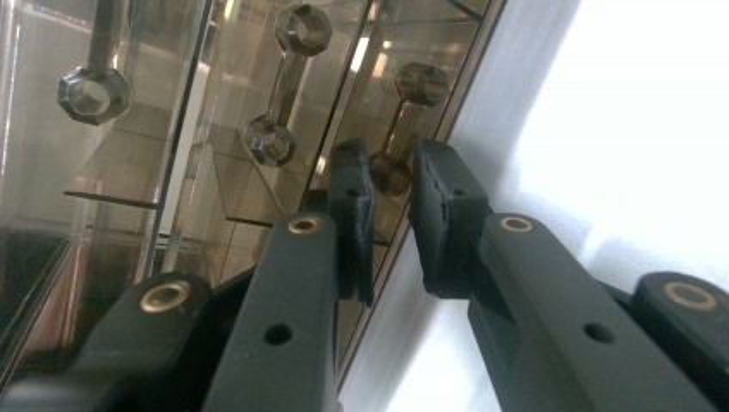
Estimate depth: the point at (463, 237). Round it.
0.08 m, roughly.
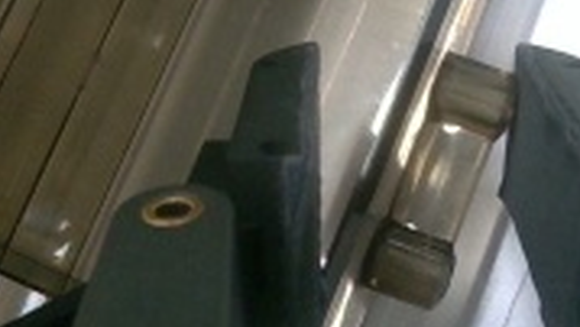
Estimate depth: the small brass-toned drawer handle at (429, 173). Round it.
0.10 m, roughly.
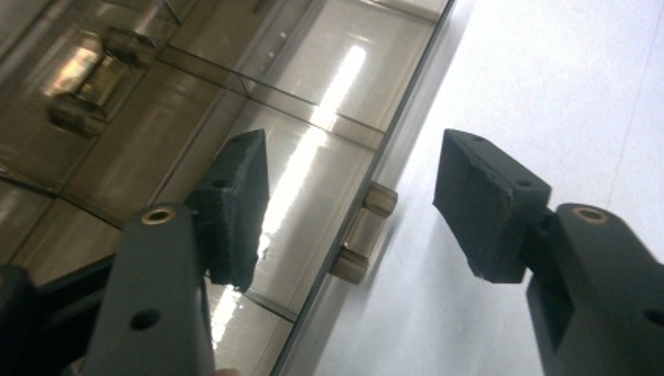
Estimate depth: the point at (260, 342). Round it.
0.12 m, roughly.
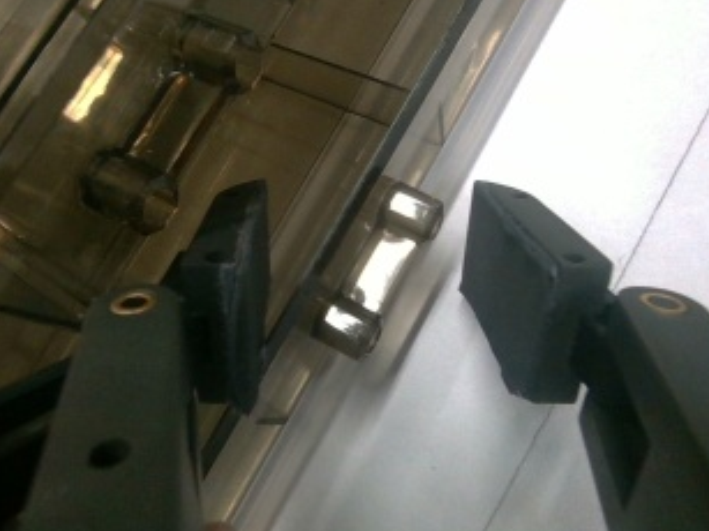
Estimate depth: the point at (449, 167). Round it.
0.12 m, roughly.
